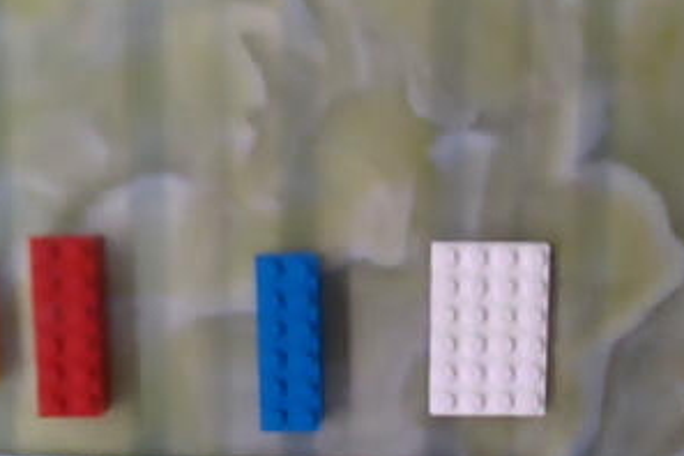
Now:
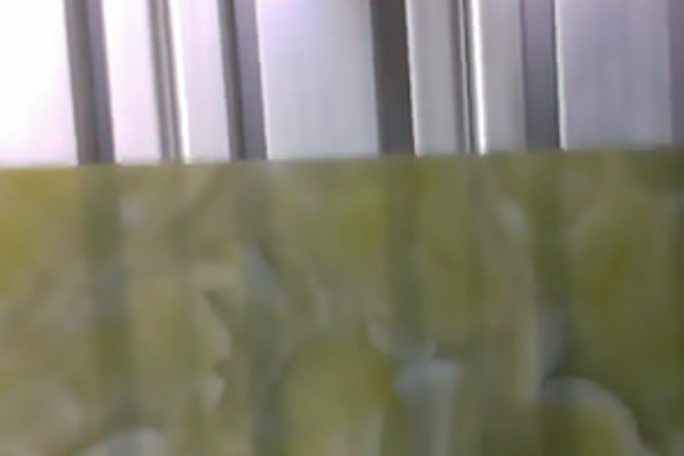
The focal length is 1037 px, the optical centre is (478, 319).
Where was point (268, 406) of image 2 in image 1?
[298, 162]
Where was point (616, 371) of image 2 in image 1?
[655, 157]
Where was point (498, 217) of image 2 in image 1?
out of view
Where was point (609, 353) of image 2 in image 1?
[650, 138]
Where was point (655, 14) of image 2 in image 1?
out of view
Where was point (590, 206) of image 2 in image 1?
out of view
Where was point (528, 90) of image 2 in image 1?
out of view
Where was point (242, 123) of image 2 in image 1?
out of view
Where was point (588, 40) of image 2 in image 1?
out of view
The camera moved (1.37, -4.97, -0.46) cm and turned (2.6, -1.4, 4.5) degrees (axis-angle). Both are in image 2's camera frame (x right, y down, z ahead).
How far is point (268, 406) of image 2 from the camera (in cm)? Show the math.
In image 1: (298, 162)
Lens distortion: small
Without the rotation = (298, 162) rotated by (-2.6, 1.4, -4.5) degrees = (315, 224)
Disparity in y = 224 - 406 = -182 px
Pixels from centre = 224 - 319 = -95 px
Depth = (focal length * move down - pixels from centre * move ahead) / disparity = (1037 * (-4.97) - (-95) * (-0.46)) / (-182) = (-5153.89 - 43.7) / (-182) = -5197.59 / (-182) = 28.6 cm
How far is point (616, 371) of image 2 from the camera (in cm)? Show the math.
In image 1: (655, 157)
Lens distortion: small
Without the rotation = (655, 157) rotated by (-2.6, 1.4, -4.5) degrees = (669, 190)
Disparity in y = 190 - 371 = -181 px
Pixels from centre = 190 - 319 = -129 px
Depth = (focal length * move down - pixels from centre * move ahead) / disparity = (1037 * (-4.97) - (-129) * (-0.46)) / (-181) = (-5153.89 - 59.34) / (-181) = -5213.23 / (-181) = 28.8 cm
